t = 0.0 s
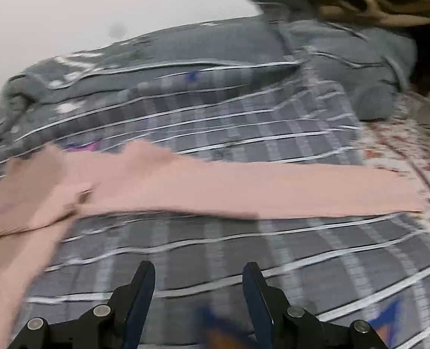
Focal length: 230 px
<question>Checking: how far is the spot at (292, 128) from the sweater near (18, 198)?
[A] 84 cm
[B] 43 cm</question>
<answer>B</answer>
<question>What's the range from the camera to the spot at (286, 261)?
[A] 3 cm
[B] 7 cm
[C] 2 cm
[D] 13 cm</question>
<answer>D</answer>
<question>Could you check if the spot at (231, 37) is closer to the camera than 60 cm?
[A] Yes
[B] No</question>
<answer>A</answer>
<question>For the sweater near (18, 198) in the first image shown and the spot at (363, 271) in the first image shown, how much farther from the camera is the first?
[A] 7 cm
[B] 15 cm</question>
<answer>B</answer>
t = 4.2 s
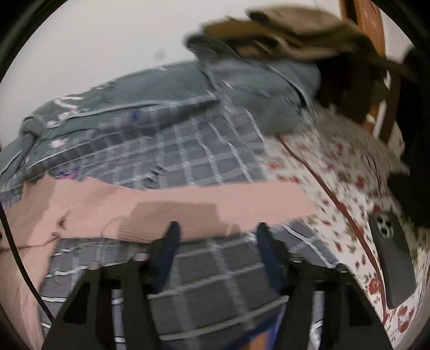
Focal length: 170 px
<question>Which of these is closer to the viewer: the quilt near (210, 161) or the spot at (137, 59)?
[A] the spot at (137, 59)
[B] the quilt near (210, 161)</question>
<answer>B</answer>
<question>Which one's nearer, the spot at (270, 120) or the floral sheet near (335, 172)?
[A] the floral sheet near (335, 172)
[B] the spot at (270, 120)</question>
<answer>A</answer>
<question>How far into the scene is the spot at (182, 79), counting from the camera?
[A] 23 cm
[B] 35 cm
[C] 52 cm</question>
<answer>B</answer>
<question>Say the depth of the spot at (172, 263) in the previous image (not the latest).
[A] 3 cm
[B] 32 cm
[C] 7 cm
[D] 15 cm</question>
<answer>D</answer>
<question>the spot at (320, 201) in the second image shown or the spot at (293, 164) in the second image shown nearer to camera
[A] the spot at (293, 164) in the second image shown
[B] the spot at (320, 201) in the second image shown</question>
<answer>B</answer>
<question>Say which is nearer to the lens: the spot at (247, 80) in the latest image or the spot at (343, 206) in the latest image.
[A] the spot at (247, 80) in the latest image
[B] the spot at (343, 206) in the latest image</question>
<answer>B</answer>
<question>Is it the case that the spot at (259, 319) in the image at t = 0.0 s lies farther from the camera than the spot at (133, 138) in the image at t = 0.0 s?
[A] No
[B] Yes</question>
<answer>A</answer>
